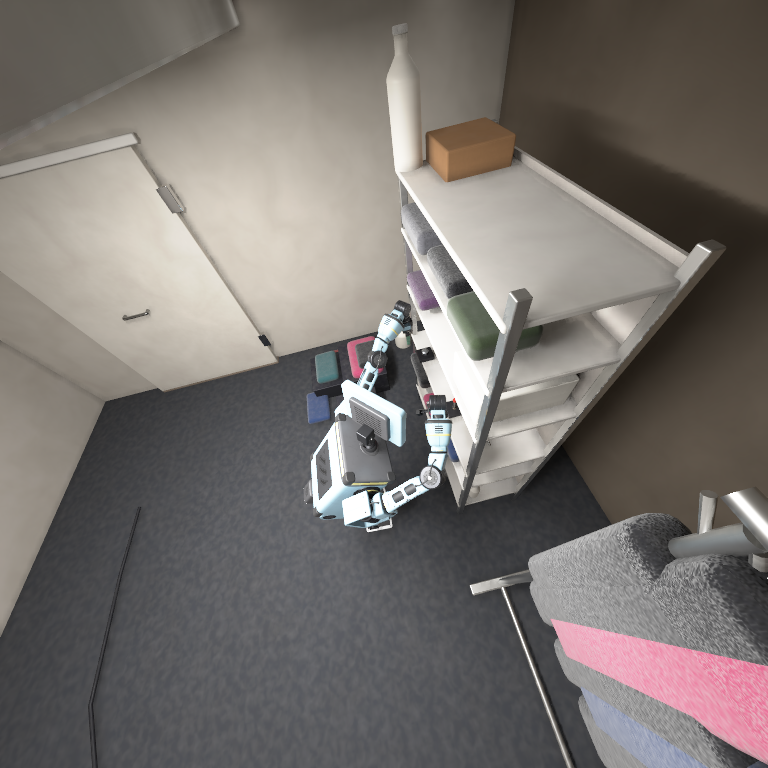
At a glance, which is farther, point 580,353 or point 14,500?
point 14,500

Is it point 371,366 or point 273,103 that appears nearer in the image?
point 371,366

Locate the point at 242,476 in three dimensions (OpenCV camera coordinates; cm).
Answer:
(-124.6, 81.5, 257.0)

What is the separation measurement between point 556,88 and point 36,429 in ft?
15.196

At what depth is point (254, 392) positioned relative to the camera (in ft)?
10.216

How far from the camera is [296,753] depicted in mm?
1580

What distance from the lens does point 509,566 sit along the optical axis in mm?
1921

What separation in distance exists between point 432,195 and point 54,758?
361.8 cm

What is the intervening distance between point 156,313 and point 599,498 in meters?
3.813

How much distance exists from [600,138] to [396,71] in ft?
3.369

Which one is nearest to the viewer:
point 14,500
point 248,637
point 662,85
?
point 662,85

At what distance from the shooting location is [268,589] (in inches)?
80.43

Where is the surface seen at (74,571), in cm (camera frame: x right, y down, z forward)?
(-244.5, 148.2, 230.6)

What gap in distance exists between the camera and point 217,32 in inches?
39.43

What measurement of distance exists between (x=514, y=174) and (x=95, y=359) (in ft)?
12.627

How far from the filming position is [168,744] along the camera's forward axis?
1.670 m

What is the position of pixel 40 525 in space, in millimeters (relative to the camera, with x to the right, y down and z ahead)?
(-2941, 1211, 2498)

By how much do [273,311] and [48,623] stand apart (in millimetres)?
2904

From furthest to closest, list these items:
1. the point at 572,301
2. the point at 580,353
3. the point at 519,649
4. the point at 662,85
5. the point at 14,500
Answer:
the point at 14,500 > the point at 519,649 > the point at 662,85 > the point at 580,353 > the point at 572,301

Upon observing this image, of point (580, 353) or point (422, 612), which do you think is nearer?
point (580, 353)

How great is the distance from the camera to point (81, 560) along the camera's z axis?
7.703 ft

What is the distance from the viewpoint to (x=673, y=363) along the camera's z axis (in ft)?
4.219

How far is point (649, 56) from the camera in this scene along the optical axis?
3.554ft
